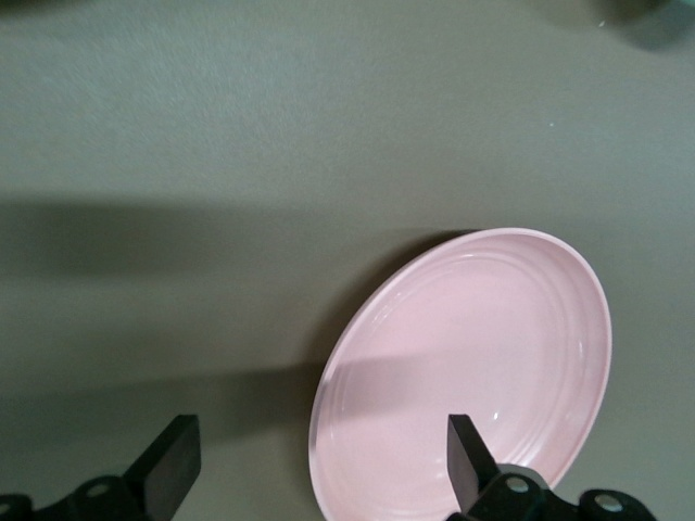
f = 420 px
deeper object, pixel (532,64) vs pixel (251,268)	pixel (532,64)
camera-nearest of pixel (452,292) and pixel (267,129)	pixel (267,129)
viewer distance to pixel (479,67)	20.7 centimeters
